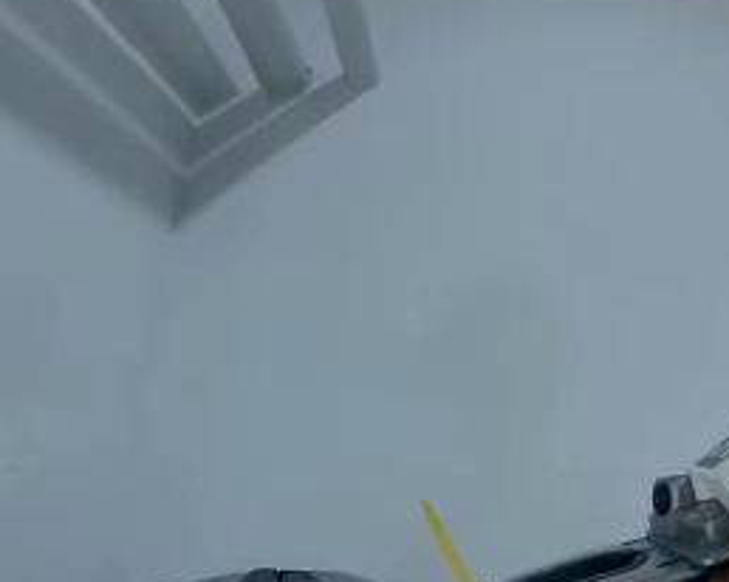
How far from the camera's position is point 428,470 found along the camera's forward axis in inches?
33.46

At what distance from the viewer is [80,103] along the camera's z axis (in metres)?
0.76

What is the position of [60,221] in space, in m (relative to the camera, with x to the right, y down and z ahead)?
(-0.593, -0.160, 0.719)

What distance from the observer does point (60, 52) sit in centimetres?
69.1

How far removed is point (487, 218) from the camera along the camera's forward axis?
99.3 centimetres

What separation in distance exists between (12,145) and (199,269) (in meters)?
0.55

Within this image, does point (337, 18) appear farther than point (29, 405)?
Yes

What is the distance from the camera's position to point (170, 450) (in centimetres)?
92.6

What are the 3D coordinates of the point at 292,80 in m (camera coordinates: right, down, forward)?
(-0.181, -0.589, 1.142)

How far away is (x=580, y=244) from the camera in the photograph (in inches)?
37.26

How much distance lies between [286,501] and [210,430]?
0.25 meters

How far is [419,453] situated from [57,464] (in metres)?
0.77

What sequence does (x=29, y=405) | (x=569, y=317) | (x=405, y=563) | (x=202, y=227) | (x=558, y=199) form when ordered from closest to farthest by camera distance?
(x=29, y=405) → (x=405, y=563) → (x=569, y=317) → (x=558, y=199) → (x=202, y=227)

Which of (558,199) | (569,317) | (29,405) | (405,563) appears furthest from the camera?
(558,199)

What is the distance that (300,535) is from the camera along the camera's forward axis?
836 mm

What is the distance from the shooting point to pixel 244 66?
1147 millimetres

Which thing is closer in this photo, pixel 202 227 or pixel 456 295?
pixel 456 295

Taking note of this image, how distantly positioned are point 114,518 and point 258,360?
1.792 ft

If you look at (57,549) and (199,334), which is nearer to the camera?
(57,549)

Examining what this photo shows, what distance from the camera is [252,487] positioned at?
880mm

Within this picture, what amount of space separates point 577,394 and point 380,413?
419 millimetres

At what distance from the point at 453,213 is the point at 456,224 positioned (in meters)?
0.03

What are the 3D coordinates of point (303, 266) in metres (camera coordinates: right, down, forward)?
(-0.144, -0.059, 1.021)
